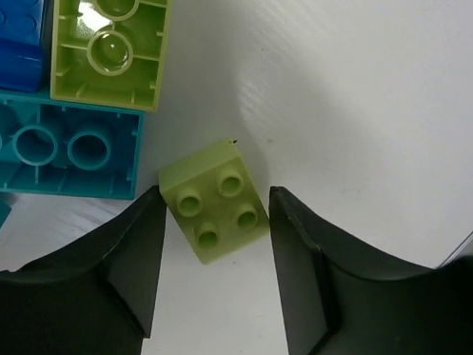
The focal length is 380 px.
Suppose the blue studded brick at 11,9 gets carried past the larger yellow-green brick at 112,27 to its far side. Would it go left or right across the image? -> Right
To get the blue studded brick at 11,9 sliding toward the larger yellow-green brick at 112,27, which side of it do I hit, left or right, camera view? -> Left
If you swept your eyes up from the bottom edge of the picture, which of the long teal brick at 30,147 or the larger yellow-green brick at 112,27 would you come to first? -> The long teal brick
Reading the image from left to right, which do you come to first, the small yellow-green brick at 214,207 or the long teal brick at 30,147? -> The long teal brick
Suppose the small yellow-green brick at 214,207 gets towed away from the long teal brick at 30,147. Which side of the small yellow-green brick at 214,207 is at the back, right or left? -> Left
